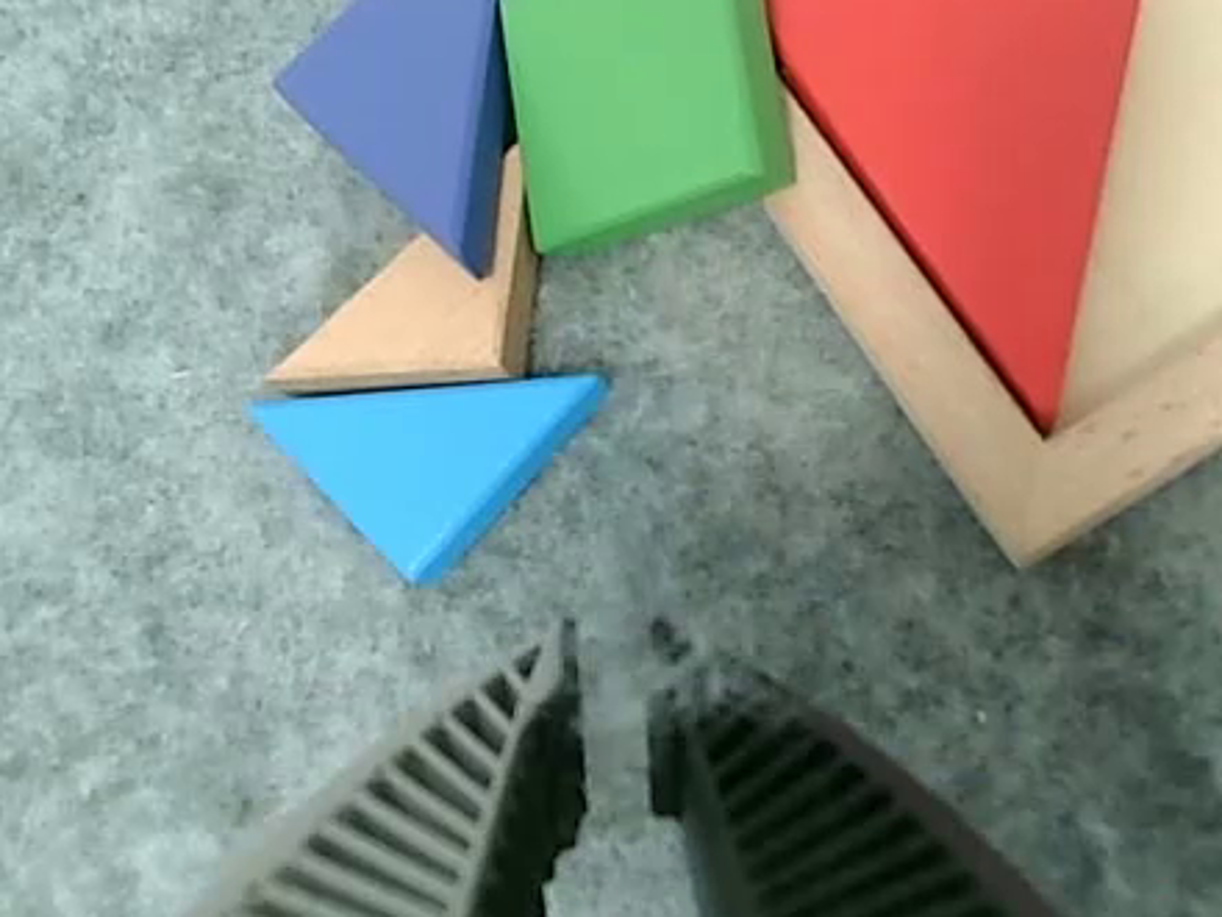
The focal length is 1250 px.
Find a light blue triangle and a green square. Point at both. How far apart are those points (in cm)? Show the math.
Light blue triangle: pixel (429, 465), depth ≈ 15.9 cm
Green square: pixel (645, 70), depth ≈ 15.6 cm
Offset in the image plane ≈ 5.6 cm
Depth offset = 15.9 − 15.6 = 0.3 cm
Distance = √(offset in the image plane² + depth offset²) = √(5.6² + 0.3²) = 5.6 cm
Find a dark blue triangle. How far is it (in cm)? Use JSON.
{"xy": [417, 70], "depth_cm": 17.1}
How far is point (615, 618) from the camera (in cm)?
15.8
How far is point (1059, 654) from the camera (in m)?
0.144
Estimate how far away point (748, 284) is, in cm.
16.4
